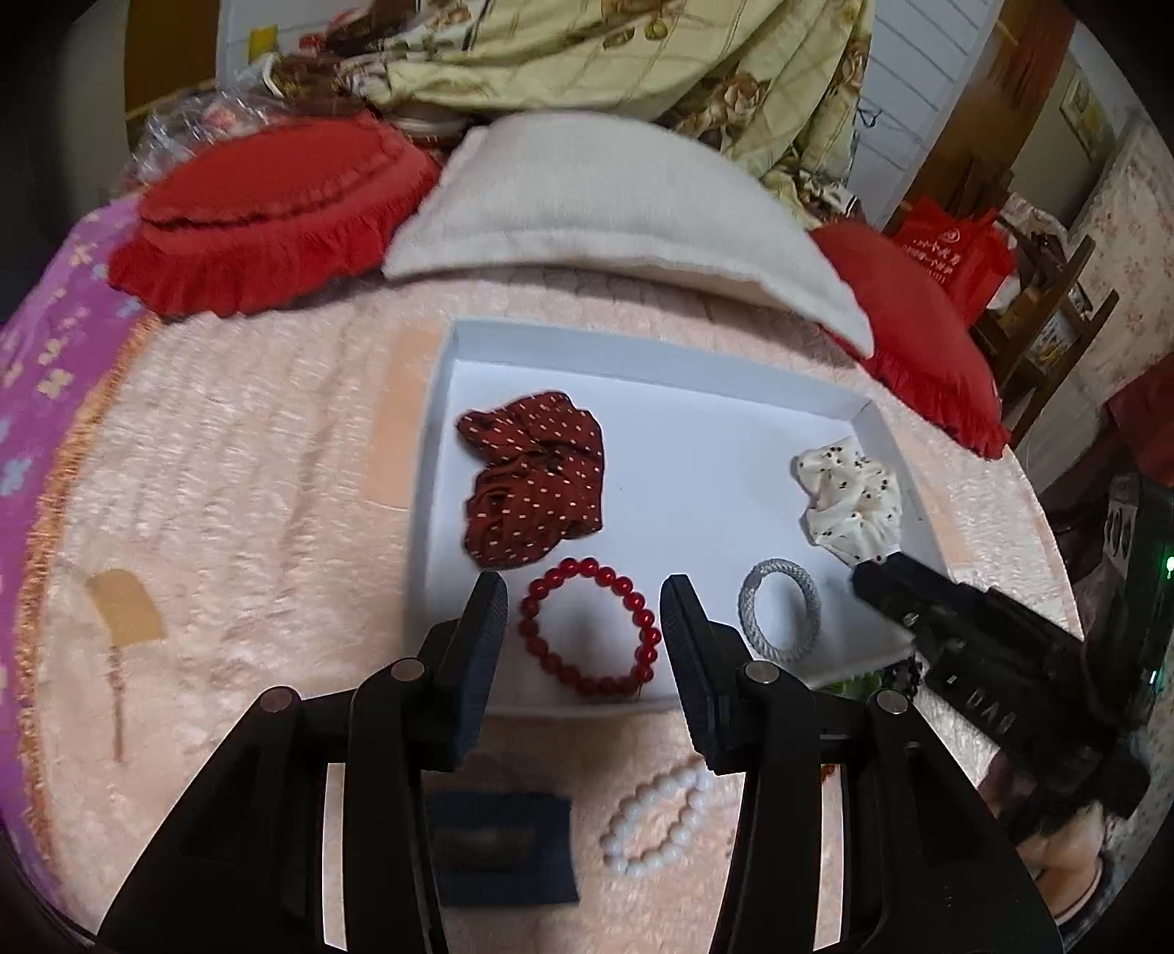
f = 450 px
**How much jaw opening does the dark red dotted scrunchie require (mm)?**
65 mm

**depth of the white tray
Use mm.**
277 mm

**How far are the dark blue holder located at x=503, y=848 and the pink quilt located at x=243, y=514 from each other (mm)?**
196 mm

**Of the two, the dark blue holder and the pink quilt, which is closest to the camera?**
the dark blue holder

